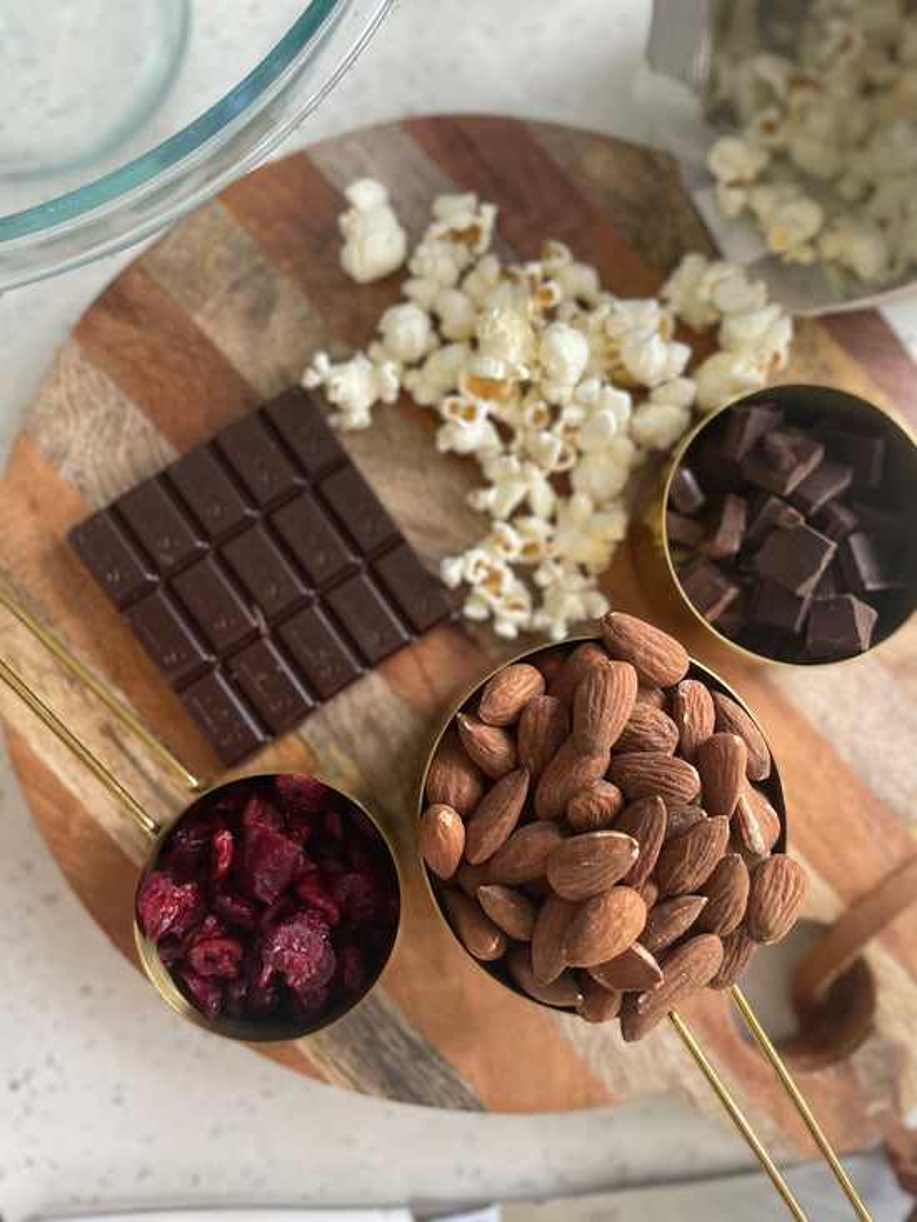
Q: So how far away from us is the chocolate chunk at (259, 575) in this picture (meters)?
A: 0.406
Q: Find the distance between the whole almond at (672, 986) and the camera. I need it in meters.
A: 0.352
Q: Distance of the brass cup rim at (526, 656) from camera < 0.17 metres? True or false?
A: false
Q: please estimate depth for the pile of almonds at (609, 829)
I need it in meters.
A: 0.356
